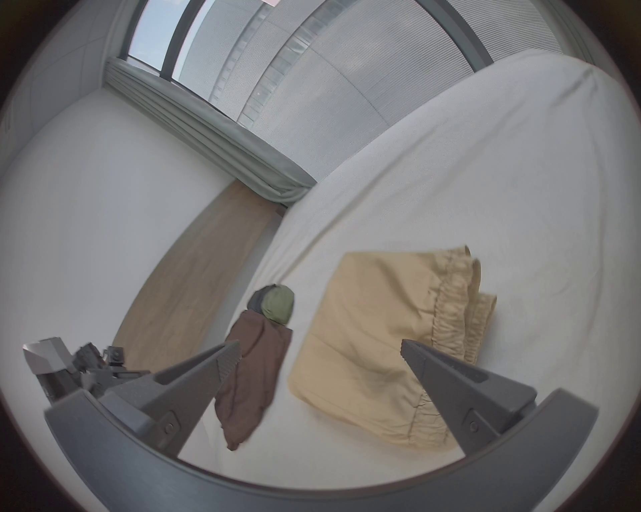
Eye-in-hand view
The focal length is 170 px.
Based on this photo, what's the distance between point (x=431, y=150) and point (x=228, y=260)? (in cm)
104.5 cm.
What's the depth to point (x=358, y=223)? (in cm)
42.2 cm.
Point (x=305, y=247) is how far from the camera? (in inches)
23.0 in.
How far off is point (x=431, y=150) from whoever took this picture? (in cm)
34.3 cm.
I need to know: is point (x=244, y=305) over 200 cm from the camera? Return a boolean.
False
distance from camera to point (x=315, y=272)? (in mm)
444 mm.
